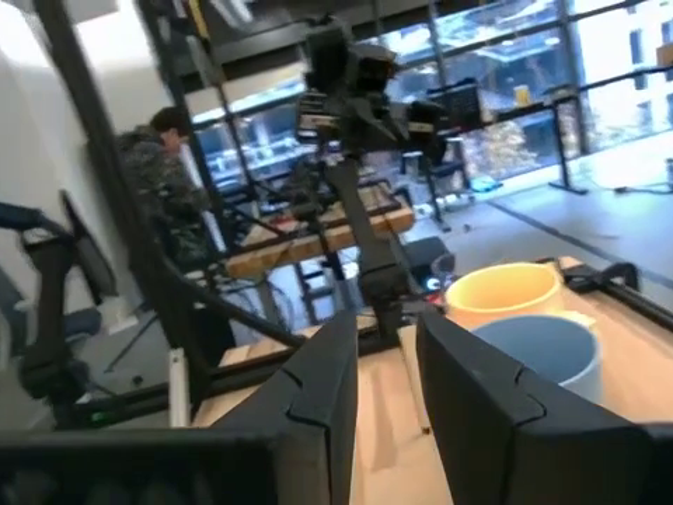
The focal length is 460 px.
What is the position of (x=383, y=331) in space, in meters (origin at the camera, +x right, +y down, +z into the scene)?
(0.084, 0.140, 0.809)

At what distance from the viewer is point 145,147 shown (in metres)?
2.154

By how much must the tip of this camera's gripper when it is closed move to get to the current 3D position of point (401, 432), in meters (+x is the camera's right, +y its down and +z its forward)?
(0.069, 0.213, 0.476)

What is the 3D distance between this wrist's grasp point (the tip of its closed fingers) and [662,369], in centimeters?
33.5

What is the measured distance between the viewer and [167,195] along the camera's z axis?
2078 millimetres

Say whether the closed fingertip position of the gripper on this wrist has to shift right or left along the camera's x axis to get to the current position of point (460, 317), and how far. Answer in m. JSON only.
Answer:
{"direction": "right", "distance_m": 0.076}

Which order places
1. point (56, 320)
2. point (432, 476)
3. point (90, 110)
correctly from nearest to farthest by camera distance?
point (432, 476)
point (90, 110)
point (56, 320)

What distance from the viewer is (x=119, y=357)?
321.9cm

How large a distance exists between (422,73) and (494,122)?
0.845 meters

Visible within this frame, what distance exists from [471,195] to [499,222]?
0.604m

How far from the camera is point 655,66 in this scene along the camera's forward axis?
3990 mm

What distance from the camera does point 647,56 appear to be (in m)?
4.125

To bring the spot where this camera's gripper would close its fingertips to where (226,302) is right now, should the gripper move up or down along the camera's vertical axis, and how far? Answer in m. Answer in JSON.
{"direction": "down", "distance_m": 0.068}

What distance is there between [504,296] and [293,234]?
155.6 centimetres

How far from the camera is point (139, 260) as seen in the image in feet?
2.525

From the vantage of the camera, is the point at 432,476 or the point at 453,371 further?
the point at 432,476

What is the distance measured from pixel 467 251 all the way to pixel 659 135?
241.1 cm

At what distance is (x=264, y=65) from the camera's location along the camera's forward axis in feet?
14.795

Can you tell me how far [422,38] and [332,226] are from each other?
334.4 centimetres

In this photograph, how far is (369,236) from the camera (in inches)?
31.85

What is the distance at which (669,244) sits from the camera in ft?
9.027

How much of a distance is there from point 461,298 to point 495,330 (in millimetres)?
90

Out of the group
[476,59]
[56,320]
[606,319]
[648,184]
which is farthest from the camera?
[476,59]

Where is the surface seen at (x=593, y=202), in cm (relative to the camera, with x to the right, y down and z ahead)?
(227.8, -44.2, 394.3)

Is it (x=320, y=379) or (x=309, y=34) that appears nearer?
(x=320, y=379)

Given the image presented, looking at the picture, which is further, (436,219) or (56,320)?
(436,219)

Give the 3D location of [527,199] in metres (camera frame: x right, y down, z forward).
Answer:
(1.983, -0.546, 4.656)
